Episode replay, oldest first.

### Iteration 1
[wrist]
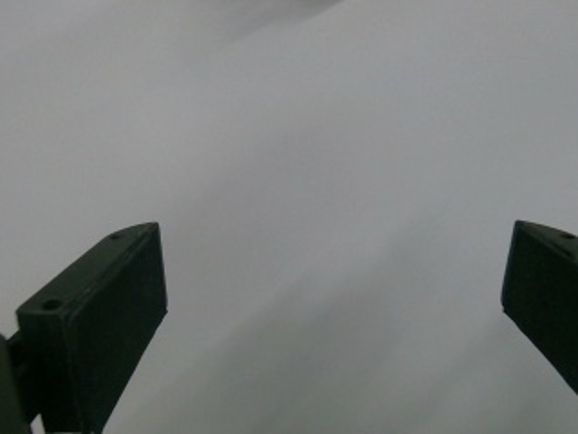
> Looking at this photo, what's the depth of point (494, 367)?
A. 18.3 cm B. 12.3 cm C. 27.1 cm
B
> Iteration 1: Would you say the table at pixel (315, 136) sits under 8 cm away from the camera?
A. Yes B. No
B

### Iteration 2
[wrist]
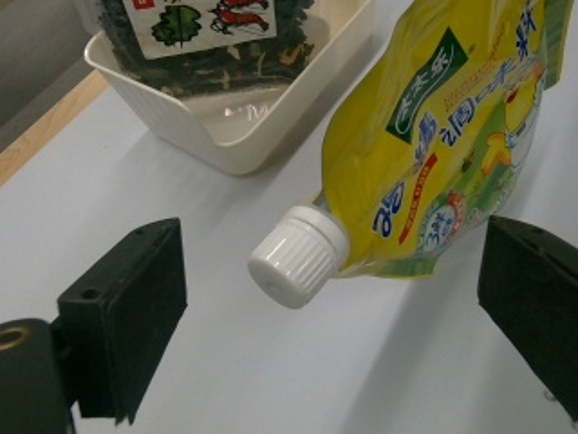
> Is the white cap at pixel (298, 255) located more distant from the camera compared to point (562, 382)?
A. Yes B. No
A

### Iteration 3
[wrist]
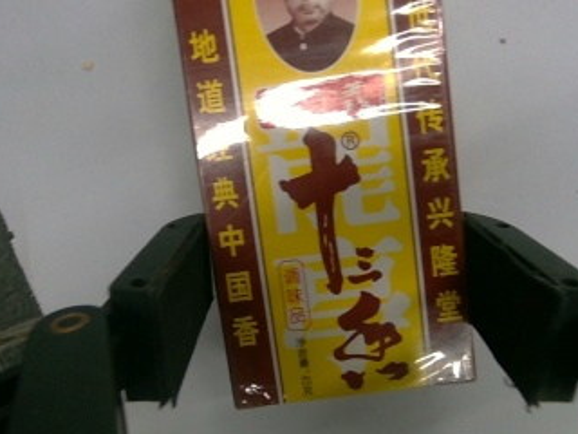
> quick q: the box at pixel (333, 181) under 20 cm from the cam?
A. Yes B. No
A
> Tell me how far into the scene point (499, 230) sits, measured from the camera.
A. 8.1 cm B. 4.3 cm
A

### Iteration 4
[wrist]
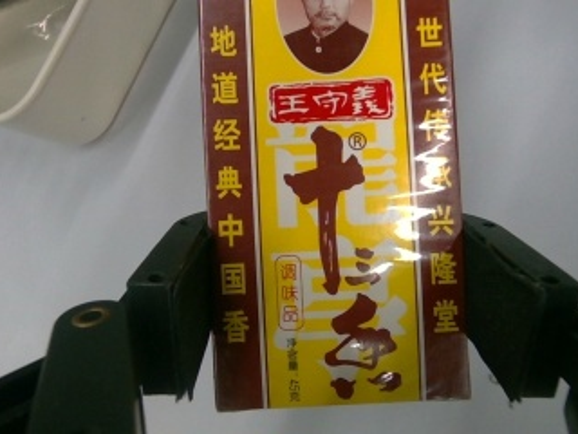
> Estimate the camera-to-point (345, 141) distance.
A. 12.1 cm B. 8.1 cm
B
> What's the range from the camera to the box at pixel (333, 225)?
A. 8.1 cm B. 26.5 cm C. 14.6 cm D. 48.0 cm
A
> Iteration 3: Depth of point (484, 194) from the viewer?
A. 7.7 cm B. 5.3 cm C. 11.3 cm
C
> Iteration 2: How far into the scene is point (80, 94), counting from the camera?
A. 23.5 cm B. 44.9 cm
B
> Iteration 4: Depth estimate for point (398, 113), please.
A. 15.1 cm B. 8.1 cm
B
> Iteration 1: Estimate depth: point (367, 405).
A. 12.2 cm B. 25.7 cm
A
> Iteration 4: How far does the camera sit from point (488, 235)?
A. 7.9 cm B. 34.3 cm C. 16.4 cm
A
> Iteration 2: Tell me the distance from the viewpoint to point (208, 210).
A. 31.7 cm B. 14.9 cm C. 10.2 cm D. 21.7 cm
A
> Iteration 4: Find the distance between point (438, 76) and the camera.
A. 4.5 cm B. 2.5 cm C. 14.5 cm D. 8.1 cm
D
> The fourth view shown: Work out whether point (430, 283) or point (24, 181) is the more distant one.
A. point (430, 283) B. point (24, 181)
B
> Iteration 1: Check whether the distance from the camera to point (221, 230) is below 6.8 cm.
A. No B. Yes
A
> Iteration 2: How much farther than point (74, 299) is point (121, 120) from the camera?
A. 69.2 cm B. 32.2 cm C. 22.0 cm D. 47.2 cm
B
